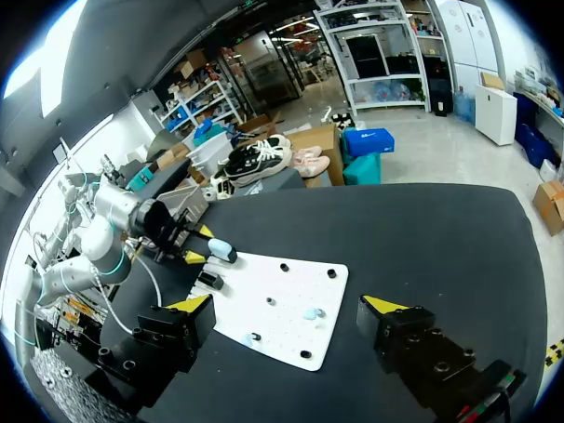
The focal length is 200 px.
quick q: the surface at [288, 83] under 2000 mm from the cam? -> No
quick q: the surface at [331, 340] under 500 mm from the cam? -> Yes
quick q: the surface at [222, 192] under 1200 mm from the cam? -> Yes
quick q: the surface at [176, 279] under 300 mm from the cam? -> No
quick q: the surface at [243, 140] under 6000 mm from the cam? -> Yes
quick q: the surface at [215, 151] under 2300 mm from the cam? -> Yes
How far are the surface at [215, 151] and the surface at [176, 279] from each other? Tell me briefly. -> roughly 1603 mm
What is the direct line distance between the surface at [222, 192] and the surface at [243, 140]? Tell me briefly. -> Roughly 1931 mm in a straight line.
